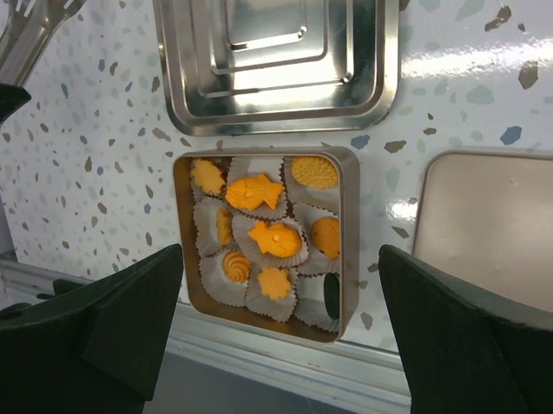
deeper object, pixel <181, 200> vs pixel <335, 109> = pixel <181, 200>
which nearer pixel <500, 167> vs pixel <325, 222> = pixel <500, 167>
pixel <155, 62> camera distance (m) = 0.402
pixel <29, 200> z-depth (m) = 0.595
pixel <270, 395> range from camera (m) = 0.447
